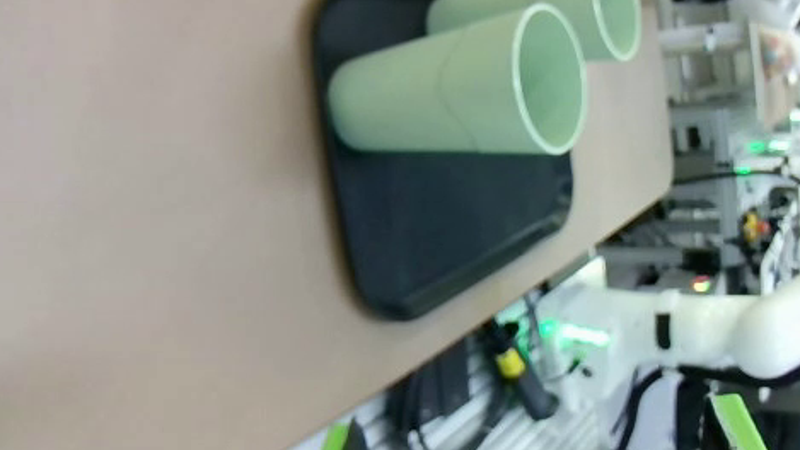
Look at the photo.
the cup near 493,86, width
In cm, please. Roughly 7.2 centimeters
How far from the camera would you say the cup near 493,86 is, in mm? Roughly 326 millimeters
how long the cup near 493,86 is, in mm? Roughly 170 millimeters
